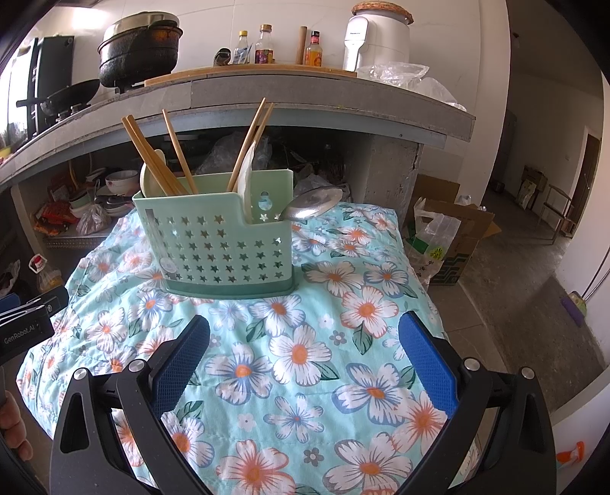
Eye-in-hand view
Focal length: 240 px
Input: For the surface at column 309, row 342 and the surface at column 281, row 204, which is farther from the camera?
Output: surface at column 281, row 204
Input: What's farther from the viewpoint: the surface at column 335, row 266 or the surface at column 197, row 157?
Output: surface at column 197, row 157
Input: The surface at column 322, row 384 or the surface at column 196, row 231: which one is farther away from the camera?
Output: surface at column 196, row 231
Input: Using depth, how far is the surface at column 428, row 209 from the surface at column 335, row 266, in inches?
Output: 22.7
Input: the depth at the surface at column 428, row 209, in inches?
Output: 28.2
